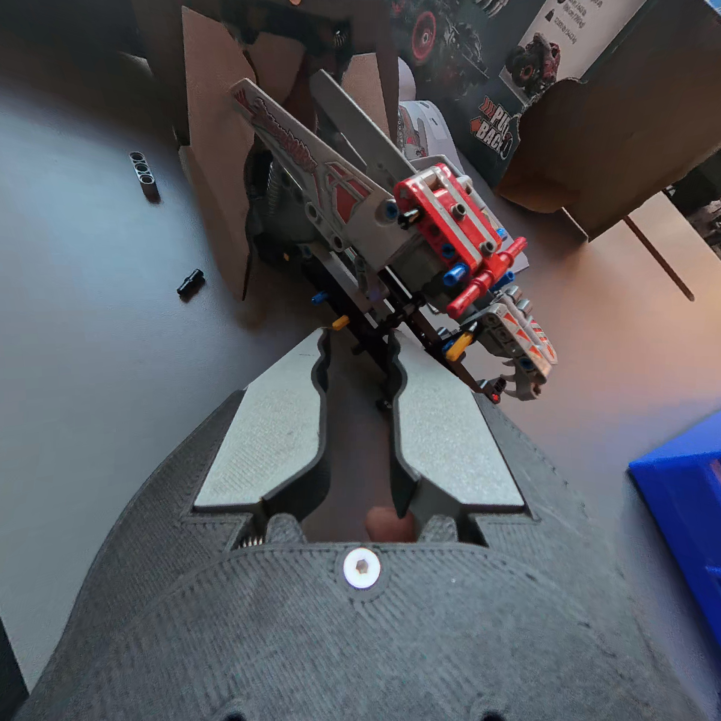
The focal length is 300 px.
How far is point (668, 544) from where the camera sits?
201mm

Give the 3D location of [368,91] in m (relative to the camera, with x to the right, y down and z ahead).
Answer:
(0.004, -0.126, 0.142)

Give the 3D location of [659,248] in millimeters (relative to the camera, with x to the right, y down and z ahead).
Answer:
(375, -140, 379)

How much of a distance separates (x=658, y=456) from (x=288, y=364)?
0.26 m

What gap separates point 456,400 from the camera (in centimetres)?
9.1

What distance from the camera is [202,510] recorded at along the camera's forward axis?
0.204ft

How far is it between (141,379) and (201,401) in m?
0.03

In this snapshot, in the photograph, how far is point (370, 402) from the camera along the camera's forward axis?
0.554ft

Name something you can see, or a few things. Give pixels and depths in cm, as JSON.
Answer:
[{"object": "dark three-hole beam", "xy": [145, 173], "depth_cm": 16.3}, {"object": "model", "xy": [441, 226], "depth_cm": 10.1}, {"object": "blue bin", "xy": [682, 527], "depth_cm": 18.7}, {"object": "loose black pin", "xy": [190, 281], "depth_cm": 15.3}]

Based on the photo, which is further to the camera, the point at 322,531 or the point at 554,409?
the point at 554,409

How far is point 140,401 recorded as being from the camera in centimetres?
13.1

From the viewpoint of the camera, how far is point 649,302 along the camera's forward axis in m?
0.32

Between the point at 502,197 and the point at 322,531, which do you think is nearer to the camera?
the point at 322,531

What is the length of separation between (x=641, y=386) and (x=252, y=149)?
1.105 ft

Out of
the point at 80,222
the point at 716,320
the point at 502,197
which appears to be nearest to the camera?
the point at 80,222

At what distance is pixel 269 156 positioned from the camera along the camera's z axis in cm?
13.8

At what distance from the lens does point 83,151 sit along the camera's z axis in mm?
163

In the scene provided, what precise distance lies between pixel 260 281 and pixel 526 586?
0.557 feet
